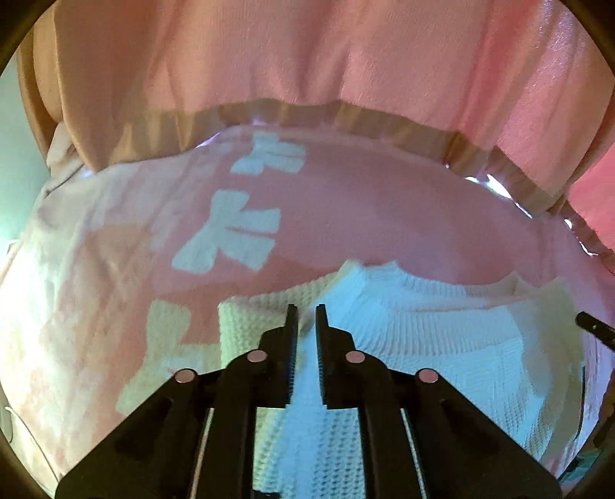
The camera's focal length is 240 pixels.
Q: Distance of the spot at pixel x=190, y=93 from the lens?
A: 9.0 inches.
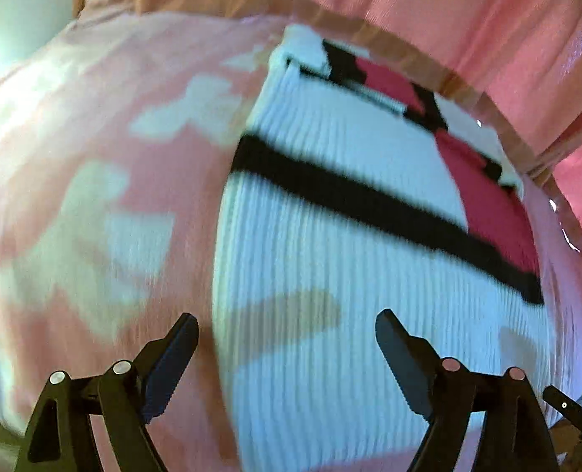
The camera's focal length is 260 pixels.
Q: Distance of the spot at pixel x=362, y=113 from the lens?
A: 9.9 inches.
